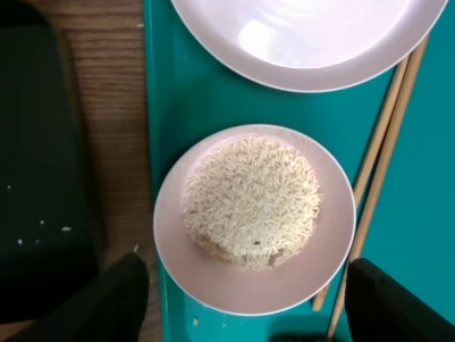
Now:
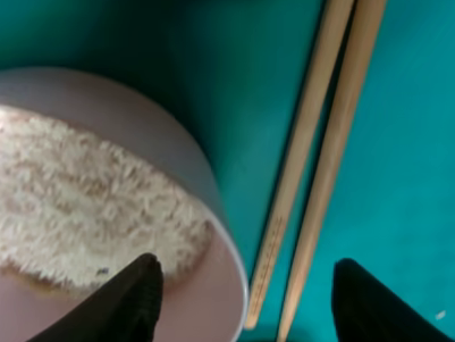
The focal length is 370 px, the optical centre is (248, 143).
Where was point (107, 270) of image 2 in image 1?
[259, 242]
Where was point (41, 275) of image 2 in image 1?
[221, 244]
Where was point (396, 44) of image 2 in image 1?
[402, 141]
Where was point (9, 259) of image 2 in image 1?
[204, 233]
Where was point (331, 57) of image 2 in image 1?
[378, 142]
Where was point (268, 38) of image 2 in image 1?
[351, 132]
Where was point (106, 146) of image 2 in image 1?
[279, 169]
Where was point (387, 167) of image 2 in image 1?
[398, 202]
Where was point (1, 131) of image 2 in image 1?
[231, 158]
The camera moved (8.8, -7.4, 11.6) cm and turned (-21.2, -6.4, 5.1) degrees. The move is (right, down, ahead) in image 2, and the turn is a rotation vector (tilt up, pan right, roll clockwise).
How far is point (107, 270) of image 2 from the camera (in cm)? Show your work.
Same point in image 1: (259, 242)
Lens distortion: small
With the camera's turn undone = (259, 242) rotated by (21.2, 6.4, -5.1) degrees = (303, 100)
Disparity in x = 303 - 107 = 196 px
Pixels from centre = 303 - 248 = 55 px
Depth = (focal length * move right - pixels from centre * move ahead) / disparity = (370 * 8.8 - 55 * 11.6) / 196 = (3256 - 638) / 196 = 2618 / 196 = 13.4 cm
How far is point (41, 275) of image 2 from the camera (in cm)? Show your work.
Same point in image 1: (221, 244)
Lens distortion: small
With the camera's turn undone = (221, 244) rotated by (21.2, 6.4, -5.1) degrees = (266, 105)
Disparity in x = 266 - 41 = 225 px
Pixels from centre = 266 - 248 = 18 px
Depth = (focal length * move right - pixels from centre * move ahead) / disparity = (370 * 8.8 - 18 * 11.6) / 225 = (3256 - 208.8) / 225 = 3047.2 / 225 = 13.5 cm
